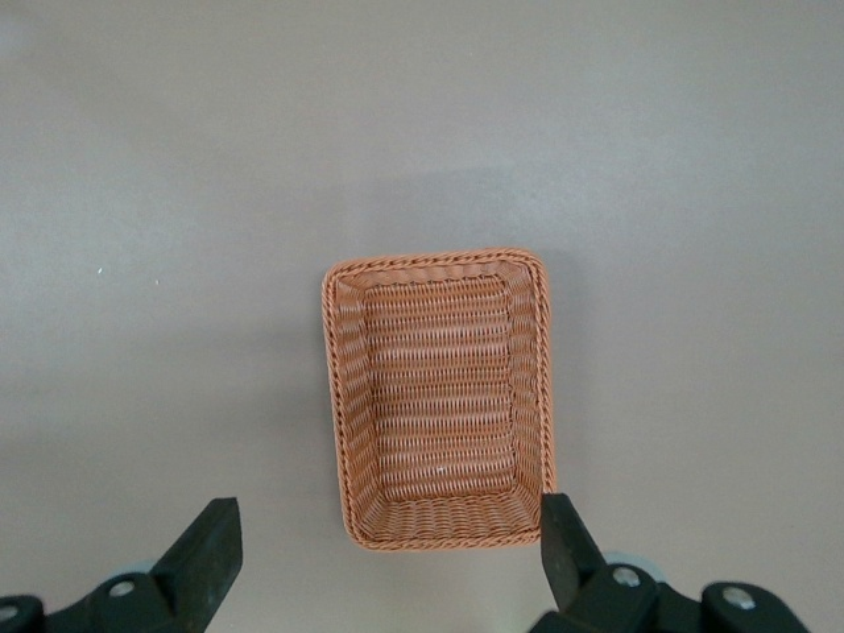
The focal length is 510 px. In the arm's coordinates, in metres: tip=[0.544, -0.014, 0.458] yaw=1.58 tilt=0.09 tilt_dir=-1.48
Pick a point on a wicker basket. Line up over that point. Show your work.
Wicker basket: at (438, 336)
Where the gripper would land: (444, 323)
Error right in the picture ≈ -0.008 m
Error up in the picture ≈ -0.016 m
Picture right, in the arm's axes = (cos(yaw), sin(yaw)) = (cos(1.58), sin(1.58)) = (-0.009, 1.000)
Picture up, in the arm's axes = (-sin(yaw), cos(yaw)) = (-1.000, -0.009)
Move = error right * picture right + error up * picture up = -0.008 * (-0.009, 1.000) + (-0.016) * (-1.000, -0.009) = (0.016, -0.008) m
Target = tip + move = (0.544, -0.014) + (0.016, -0.008) = (0.560, -0.022) m
Length of the move = sqrt(0.016^2 + (-0.008)^2) = 0.018 m
Lined up to begin with (within 0.02 m)? 0.018 < 0.02, so yes
